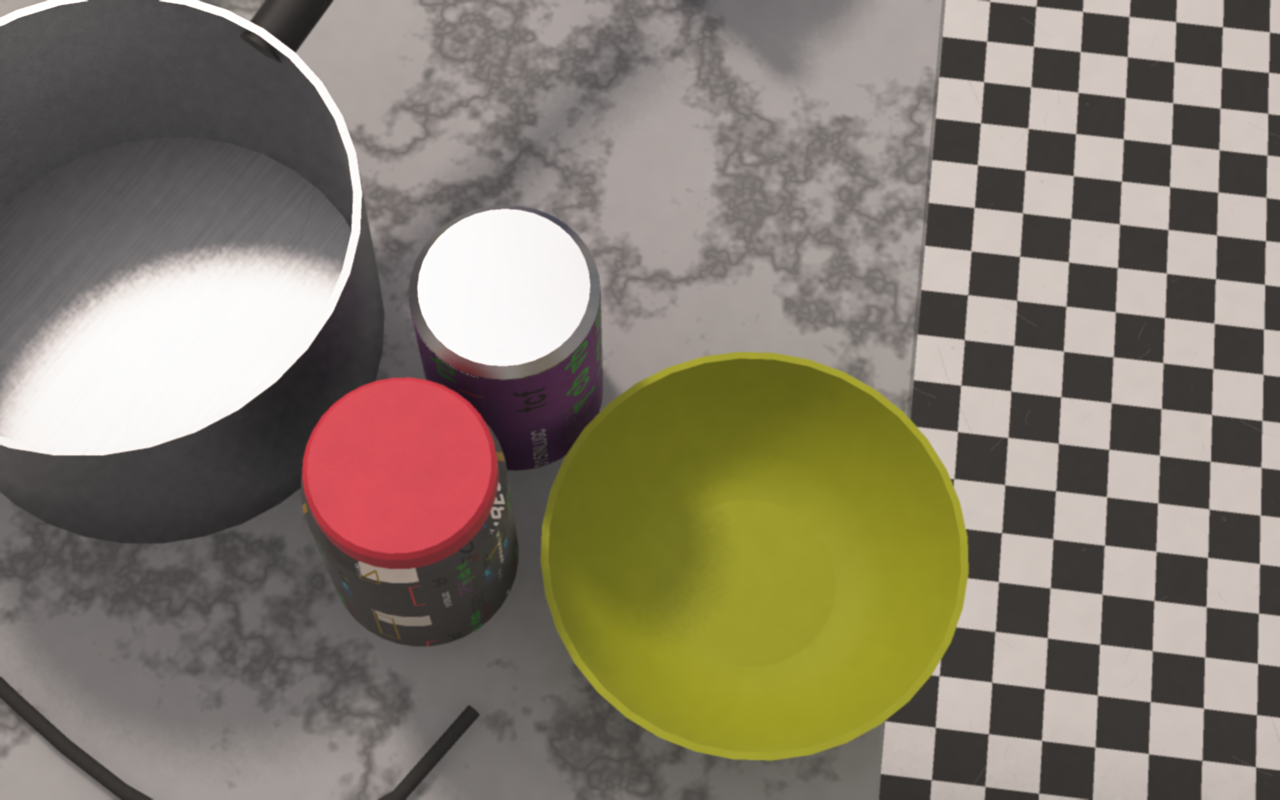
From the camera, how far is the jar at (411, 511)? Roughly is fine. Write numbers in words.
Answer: thirty-one inches
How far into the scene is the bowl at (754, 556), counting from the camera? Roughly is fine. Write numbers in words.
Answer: thirty-five inches
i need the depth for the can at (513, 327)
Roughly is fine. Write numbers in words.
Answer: thirty-two inches
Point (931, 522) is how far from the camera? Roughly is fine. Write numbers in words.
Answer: thirty-four inches
